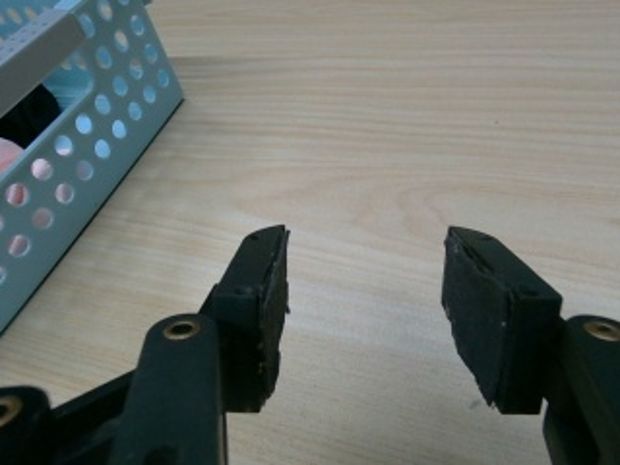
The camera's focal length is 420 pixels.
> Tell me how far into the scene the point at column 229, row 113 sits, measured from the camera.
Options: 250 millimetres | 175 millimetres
250 millimetres
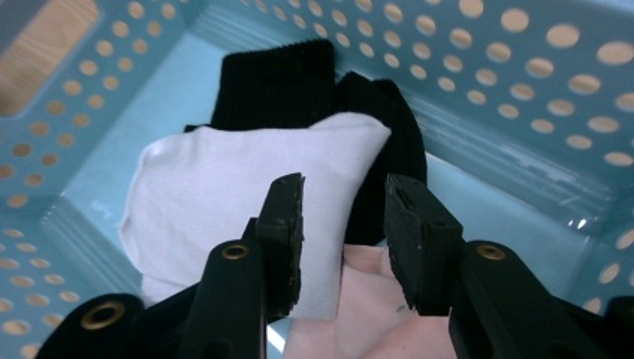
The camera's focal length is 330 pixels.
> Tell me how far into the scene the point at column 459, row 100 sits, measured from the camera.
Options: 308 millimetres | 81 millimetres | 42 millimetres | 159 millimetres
159 millimetres
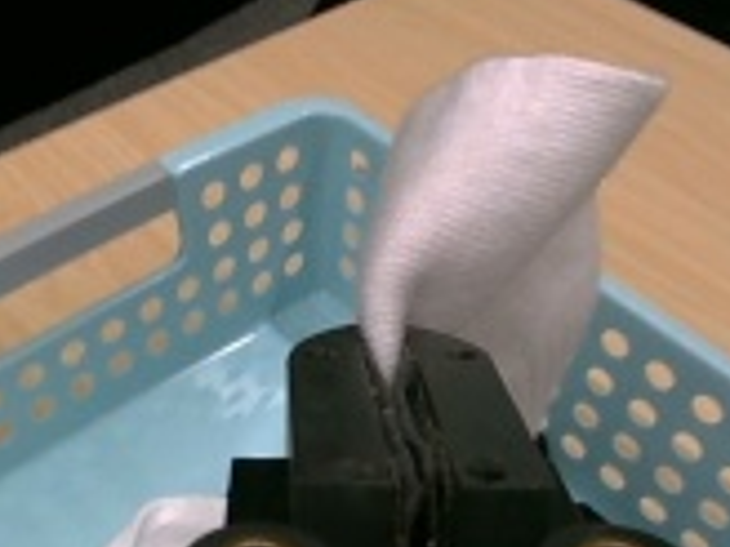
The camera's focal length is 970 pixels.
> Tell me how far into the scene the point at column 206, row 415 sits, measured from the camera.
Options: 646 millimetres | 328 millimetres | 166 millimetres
328 millimetres
